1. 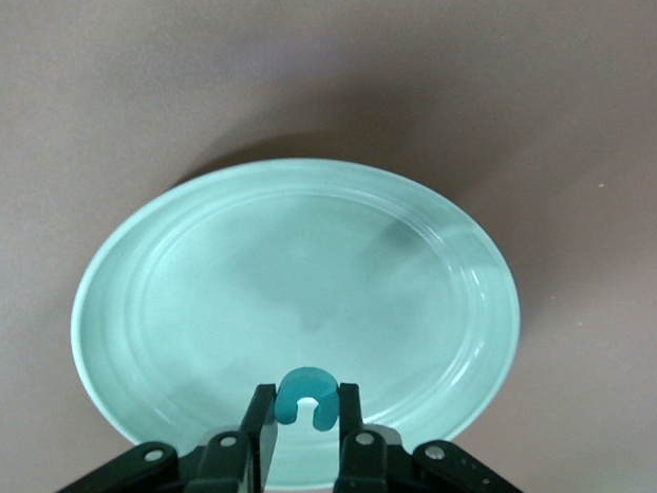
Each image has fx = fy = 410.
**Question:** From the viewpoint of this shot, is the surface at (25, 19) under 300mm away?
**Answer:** yes

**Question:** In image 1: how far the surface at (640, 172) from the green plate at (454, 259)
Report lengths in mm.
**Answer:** 92mm

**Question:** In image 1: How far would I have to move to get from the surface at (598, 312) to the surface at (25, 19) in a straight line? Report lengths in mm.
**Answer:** 282mm

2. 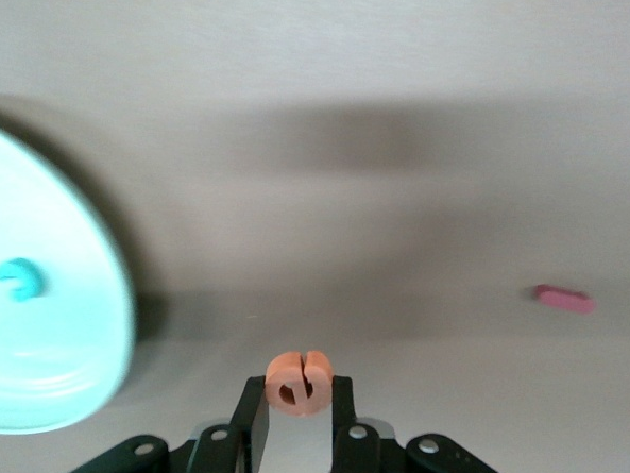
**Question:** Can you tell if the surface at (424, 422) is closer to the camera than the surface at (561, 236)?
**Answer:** no

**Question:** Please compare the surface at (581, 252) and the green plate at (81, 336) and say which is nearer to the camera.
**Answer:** the surface at (581, 252)

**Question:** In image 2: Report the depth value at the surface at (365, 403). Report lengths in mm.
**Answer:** 253mm

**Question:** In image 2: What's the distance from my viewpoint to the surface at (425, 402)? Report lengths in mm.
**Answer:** 248mm

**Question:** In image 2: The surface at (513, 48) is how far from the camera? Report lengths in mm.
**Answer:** 175mm

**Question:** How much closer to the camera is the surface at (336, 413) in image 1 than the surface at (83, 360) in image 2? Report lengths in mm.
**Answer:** 106mm

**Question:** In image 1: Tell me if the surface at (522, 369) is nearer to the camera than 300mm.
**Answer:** yes

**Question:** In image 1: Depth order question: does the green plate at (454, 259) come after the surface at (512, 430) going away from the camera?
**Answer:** no

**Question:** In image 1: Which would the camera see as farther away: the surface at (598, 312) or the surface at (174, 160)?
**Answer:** the surface at (598, 312)

